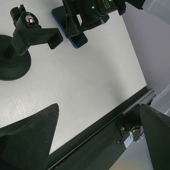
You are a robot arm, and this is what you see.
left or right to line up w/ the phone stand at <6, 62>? left
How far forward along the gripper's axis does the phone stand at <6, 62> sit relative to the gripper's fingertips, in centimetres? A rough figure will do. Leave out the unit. 18
